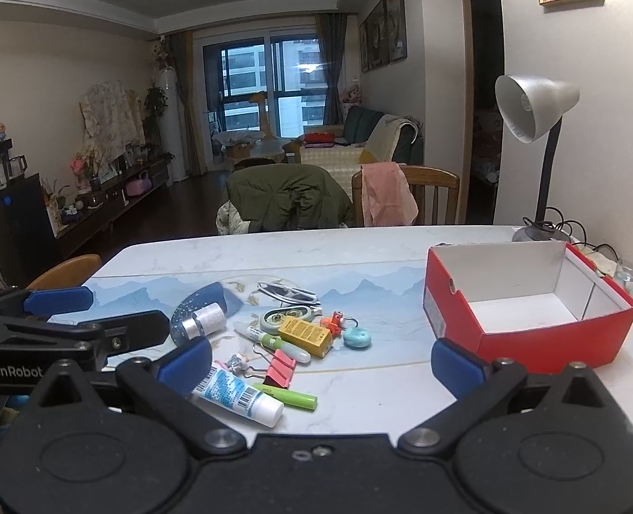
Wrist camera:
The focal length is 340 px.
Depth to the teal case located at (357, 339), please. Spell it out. Forty-seven centimetres
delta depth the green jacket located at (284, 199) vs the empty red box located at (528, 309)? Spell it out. One hundred centimetres
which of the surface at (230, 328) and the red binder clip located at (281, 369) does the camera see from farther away The surface at (230, 328)
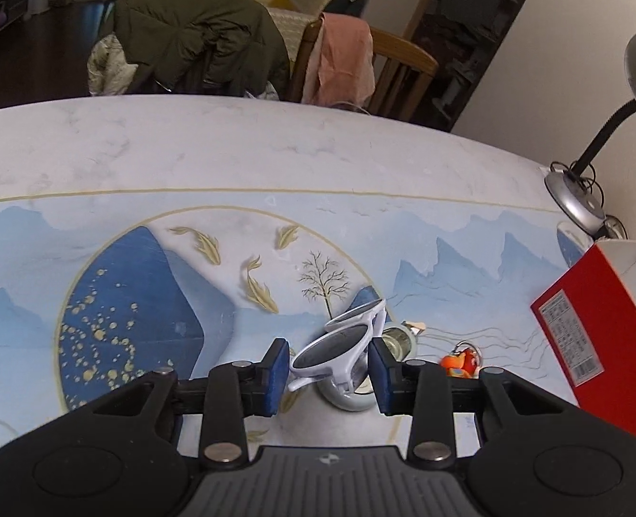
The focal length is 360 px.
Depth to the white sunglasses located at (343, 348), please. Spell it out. Fifteen centimetres
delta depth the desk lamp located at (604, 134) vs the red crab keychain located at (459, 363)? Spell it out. Twenty-six centimetres
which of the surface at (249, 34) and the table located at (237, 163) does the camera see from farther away The surface at (249, 34)
